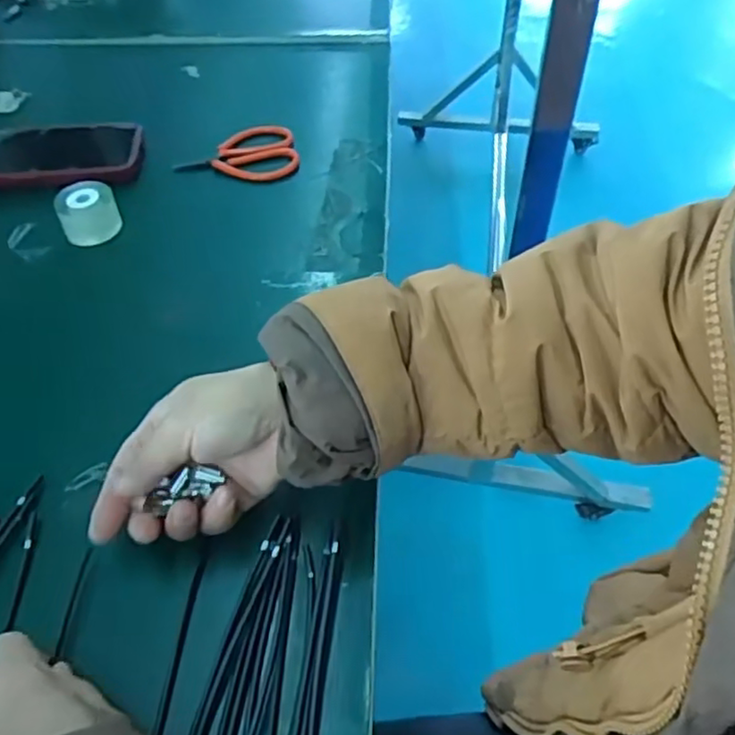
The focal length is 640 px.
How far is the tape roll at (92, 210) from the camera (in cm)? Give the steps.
Edge pixels: (77, 182), (101, 244)
True size parallel to the image plane: about 5.8 cm
Size in the image = sqrt((101 - 77)^2 + (244 - 182)^2) = 66 px
Depth = focal length * true size / size in the image = 640 * 5.8 / 66 = 56.2 cm
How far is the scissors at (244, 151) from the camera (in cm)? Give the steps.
Edge pixels: (173, 167), (299, 167)
True size parallel to the image plane: about 12.3 cm
Size in the image = 299 - 173 = 126 px
Depth = focal length * true size / size in the image = 640 * 12.3 / 126 = 62.5 cm
